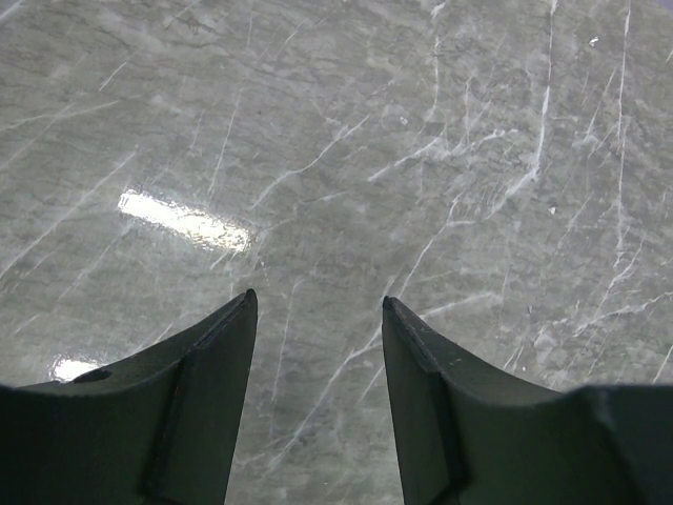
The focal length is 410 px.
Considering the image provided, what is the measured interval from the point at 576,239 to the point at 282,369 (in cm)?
31.9

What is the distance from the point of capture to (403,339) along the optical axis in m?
0.108

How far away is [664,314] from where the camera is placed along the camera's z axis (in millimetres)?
441

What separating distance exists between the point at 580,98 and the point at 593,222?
0.433 ft

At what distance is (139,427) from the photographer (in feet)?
0.206

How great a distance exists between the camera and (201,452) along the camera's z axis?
9.2 centimetres

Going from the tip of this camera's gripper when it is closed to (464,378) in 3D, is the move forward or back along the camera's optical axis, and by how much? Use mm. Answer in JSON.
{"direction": "back", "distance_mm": 72}

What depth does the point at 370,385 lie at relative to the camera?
0.343 metres

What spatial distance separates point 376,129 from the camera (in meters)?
0.361

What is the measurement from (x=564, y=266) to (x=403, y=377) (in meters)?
0.368

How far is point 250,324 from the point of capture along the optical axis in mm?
147

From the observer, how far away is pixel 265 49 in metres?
0.338

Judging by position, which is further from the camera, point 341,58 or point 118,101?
point 341,58

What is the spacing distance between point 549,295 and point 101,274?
1.289 ft

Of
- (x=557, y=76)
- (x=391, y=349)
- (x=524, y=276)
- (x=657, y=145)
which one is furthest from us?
(x=657, y=145)

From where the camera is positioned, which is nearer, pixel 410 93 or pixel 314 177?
pixel 314 177

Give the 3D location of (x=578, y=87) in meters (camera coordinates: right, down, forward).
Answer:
(0.258, -0.177, 0.430)

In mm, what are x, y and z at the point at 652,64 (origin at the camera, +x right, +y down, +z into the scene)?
(360, -216, 462)

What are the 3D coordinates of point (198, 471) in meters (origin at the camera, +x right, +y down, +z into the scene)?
(-0.030, 0.048, 0.090)

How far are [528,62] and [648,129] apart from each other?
0.168 metres

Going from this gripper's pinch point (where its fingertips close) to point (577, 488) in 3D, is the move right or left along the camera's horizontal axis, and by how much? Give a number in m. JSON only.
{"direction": "right", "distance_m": 0.028}

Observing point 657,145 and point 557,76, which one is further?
point 657,145

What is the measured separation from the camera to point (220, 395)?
10.5 cm

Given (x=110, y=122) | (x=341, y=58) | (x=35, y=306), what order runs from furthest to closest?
(x=341, y=58)
(x=110, y=122)
(x=35, y=306)

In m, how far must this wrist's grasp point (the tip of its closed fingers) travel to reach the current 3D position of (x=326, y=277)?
0.190

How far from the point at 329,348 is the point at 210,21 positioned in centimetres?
28.0

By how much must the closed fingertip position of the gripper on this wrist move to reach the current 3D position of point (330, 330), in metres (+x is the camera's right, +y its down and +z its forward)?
(0.002, 0.044, 0.187)
